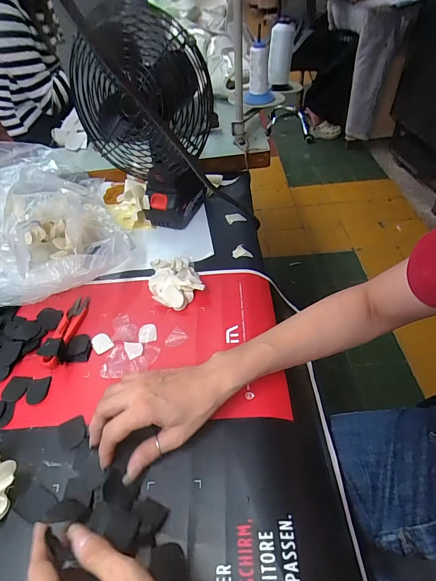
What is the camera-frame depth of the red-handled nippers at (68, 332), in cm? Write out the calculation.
Edge pixels: (81, 297), (48, 366)
Physical span across the view: about 10.5 cm
Apparent span = sqrt((81 - 48)^2 + (366 - 297)^2) = 76 px
Focal length: about 340 px
Distance = focal length * physical span / apparent span = 340 * 10.5 / 76 = 47.0 cm
